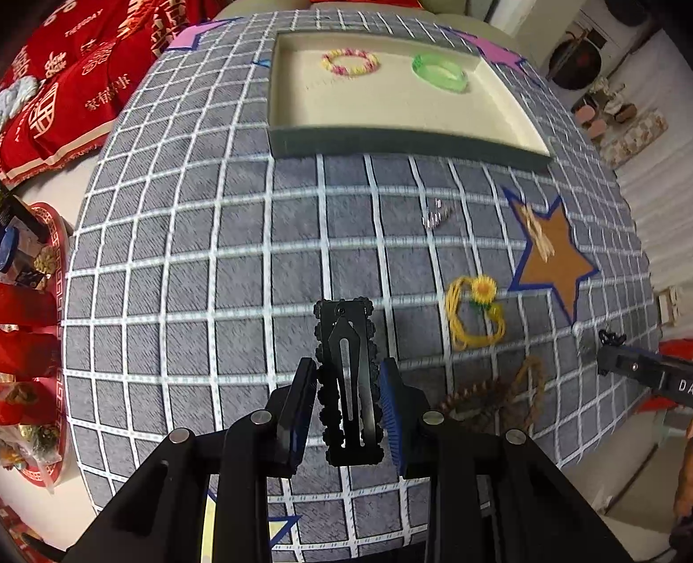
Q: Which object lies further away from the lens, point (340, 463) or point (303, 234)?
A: Point (303, 234)
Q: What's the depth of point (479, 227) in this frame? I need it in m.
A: 0.208 meters
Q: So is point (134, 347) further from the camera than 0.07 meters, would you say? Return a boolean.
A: True
